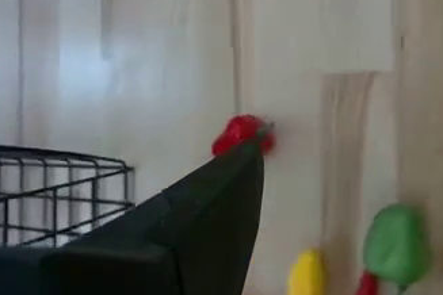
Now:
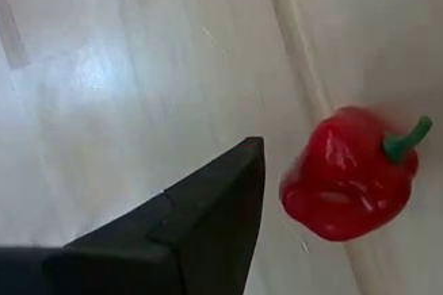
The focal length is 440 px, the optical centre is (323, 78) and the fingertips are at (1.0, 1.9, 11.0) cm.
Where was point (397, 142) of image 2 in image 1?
[262, 129]
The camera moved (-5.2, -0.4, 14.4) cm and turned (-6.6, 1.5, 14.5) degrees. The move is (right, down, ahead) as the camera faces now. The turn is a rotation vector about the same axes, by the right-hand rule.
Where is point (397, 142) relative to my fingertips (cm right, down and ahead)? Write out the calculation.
Same point in image 1: (262, 129)
Lens distortion: small
Corrected for the turn = (262, 129) rotated by (6.6, -1.5, -14.5) degrees = (259, 94)
Disparity in x = 259 - 397 = -138 px
Pixels from centre = 259 - 323 = -64 px
Depth = (focal length * move right - pixels from centre * move ahead) / disparity = (440 * (-5.2) - (-64) * 14.4) / (-138) = (-2288 - (-921.6)) / (-138) = -1366.4 / (-138) = 9.9 cm
Right of the camera = (x - centre x) * depth / focal length = (397 - 323) * 9.9 / 440 = 1.7 cm
Down from the camera = (y - centre y) * depth / focal length = (142 - 78) * 9.9 / 440 = 1.4 cm
Offset = (right, down, depth) - fingertips = (1.7, 1.4, 9.9) - (1.0, 1.9, 11.0) = (0.7, -0.5, -1.1) cm
If I closed now, would that point be between the fingertips? yes
